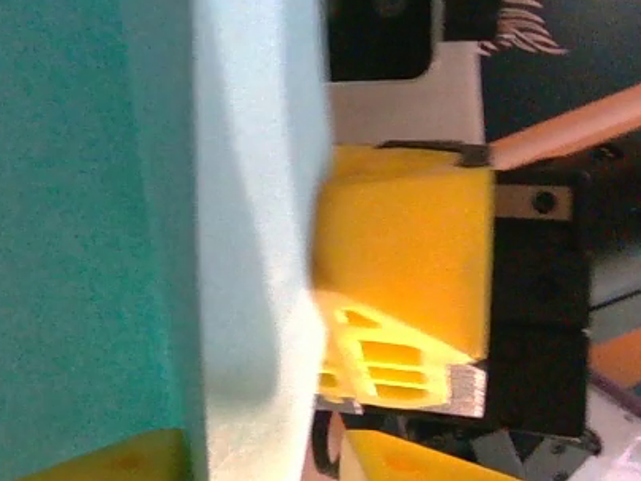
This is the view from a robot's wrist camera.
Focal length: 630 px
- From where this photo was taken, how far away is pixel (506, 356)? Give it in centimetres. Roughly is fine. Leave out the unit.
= 16
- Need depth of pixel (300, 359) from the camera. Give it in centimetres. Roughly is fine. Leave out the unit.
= 9
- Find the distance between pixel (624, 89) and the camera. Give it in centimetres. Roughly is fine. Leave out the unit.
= 69
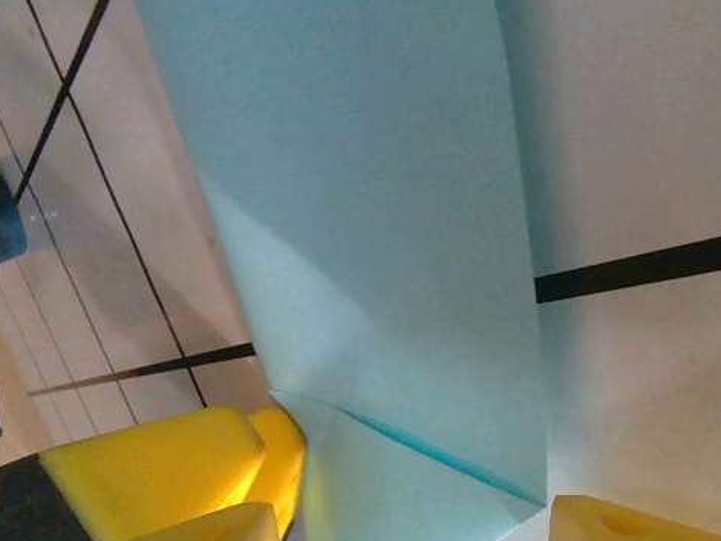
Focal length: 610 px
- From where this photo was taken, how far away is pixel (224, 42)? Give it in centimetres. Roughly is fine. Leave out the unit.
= 13
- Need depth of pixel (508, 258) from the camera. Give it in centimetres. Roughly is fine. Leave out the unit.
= 9
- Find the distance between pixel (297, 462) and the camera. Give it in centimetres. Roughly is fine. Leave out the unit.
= 16
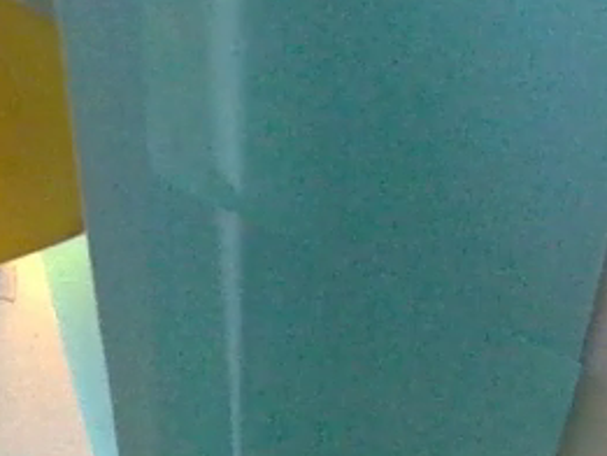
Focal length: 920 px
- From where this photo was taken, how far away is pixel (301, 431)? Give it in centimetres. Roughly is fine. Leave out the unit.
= 9
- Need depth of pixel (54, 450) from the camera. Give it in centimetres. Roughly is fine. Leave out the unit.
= 13
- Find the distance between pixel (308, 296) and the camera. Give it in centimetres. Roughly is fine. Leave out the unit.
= 9
